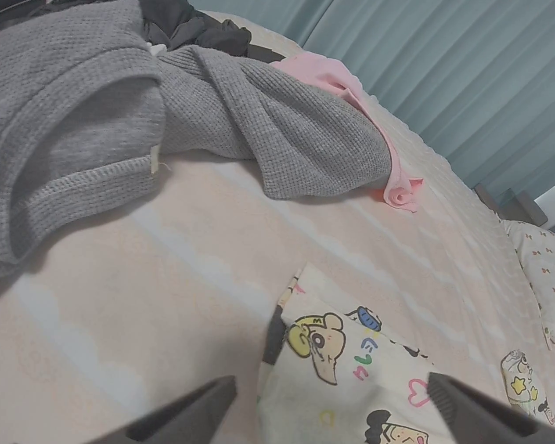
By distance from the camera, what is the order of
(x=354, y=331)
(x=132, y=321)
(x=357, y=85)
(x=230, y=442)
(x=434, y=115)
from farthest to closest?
(x=434, y=115), (x=357, y=85), (x=354, y=331), (x=132, y=321), (x=230, y=442)

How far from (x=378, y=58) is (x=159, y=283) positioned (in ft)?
4.215

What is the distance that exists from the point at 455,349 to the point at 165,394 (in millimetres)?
232

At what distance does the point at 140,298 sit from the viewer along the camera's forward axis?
0.106 meters

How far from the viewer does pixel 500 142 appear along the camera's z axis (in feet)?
2.837

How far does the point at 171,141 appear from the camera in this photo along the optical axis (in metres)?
0.160

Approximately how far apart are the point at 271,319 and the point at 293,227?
0.252 feet

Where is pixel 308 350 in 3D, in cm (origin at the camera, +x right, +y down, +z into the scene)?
(1.5, 6.8, 10.8)

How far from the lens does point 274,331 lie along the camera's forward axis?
0.116 metres

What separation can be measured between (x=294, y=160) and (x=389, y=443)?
0.207 metres

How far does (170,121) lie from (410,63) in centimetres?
123.4

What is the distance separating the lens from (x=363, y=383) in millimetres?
105

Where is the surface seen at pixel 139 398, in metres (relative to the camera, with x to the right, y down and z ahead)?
(-0.065, 0.071, 0.075)

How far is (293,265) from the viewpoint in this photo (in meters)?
0.154

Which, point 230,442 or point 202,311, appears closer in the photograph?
point 230,442

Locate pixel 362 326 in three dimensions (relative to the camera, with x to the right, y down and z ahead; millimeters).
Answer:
(50, 63, 122)

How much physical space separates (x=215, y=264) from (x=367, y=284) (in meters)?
0.113

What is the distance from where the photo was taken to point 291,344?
0.353 ft

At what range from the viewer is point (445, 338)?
0.499ft

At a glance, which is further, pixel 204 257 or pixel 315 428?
pixel 204 257

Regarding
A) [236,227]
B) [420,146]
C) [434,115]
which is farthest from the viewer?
[434,115]

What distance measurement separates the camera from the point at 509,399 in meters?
0.126

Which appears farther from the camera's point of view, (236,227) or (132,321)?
(236,227)
